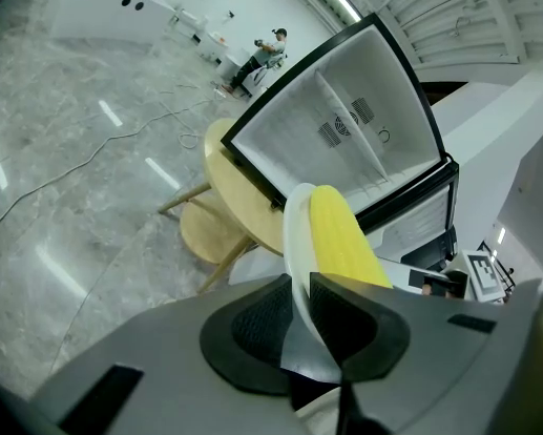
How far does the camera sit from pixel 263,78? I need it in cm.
approx. 251.5 cm

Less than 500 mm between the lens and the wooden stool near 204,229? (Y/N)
N

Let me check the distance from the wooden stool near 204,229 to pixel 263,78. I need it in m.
approx. 3.335 m

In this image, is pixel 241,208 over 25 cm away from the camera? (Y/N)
Y

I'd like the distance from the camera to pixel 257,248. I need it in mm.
approx. 1054 mm

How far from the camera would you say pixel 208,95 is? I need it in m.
approx. 1.857 m

